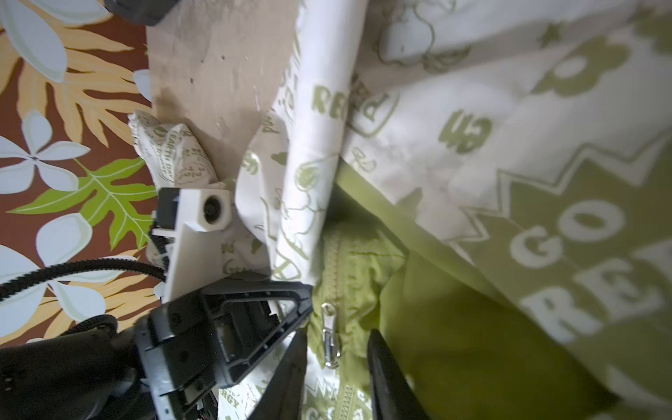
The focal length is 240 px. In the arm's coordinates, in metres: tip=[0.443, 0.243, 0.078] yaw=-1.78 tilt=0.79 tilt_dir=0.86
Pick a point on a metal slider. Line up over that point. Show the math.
Metal slider: at (330, 336)
Going straight down, the gripper lands at: (378, 311)
Error right in the picture: about -0.024 m
Error up in the picture: about -0.018 m
Picture right, in the arm's axes = (cos(yaw), sin(yaw)) = (cos(-1.78), sin(-1.78)) = (-0.208, -0.978)
Picture up, in the arm's axes = (-sin(yaw), cos(yaw)) = (0.978, -0.208)
Move = error right * picture right + error up * picture up = -0.024 * (-0.208, -0.978) + (-0.018) * (0.978, -0.208) = (-0.013, 0.027) m
New position = tip + move = (0.443, 0.243) + (-0.013, 0.027) = (0.430, 0.270) m
Distance to move = sqrt((-0.013)^2 + 0.027^2) = 0.030 m
Lined up before moving (within 0.02 m)? 0.030 >= 0.02, so no
